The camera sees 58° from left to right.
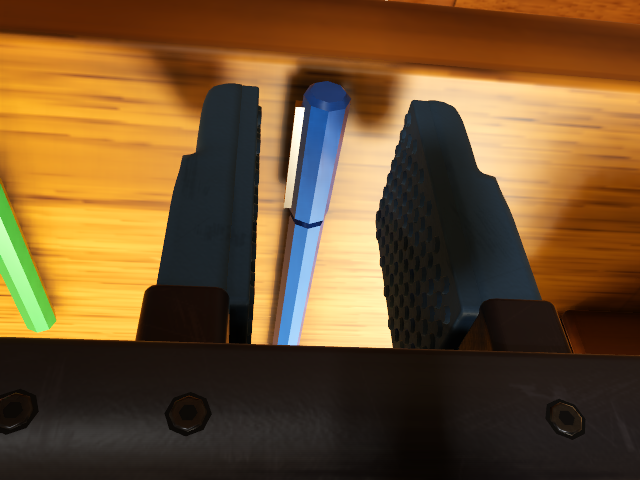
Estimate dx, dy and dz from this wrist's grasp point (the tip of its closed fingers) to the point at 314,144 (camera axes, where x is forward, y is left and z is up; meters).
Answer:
(0.006, 0.002, 0.005)

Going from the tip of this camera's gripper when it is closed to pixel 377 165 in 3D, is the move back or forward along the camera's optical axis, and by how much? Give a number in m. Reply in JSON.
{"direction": "forward", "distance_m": 0.025}

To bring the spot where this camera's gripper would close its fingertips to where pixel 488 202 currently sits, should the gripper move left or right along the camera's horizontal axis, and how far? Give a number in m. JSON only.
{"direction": "right", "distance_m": 0.028}

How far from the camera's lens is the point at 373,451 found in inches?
2.42

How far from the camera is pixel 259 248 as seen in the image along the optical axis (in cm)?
18.1

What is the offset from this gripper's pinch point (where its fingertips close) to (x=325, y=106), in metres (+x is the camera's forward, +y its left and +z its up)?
(-0.002, 0.000, 0.012)

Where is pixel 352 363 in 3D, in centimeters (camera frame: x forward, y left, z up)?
(6.8, -0.4, -1.5)

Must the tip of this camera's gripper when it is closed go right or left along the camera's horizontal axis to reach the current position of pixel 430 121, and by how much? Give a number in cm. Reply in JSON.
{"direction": "right", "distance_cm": 2.1}

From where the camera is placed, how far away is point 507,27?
5.86 inches

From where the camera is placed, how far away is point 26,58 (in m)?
0.127

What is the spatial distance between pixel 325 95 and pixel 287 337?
0.101m

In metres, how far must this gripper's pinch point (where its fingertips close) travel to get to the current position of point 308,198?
0.021

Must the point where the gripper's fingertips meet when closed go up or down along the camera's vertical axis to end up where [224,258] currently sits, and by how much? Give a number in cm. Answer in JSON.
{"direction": "down", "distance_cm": 2.1}

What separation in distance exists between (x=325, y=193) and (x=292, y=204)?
0.44 inches

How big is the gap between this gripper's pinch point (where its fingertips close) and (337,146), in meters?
0.009

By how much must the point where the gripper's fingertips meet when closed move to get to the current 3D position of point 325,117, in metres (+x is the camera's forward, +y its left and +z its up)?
(-0.001, 0.000, 0.010)

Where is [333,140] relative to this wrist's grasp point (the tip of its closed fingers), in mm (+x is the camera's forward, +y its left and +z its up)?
(5, -2, 6)

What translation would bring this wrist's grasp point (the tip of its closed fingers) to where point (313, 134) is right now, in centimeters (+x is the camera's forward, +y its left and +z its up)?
(0.4, 0.2, 0.7)

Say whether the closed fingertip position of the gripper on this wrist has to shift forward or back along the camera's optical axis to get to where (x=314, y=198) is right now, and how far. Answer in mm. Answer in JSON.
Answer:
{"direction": "forward", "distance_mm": 19}
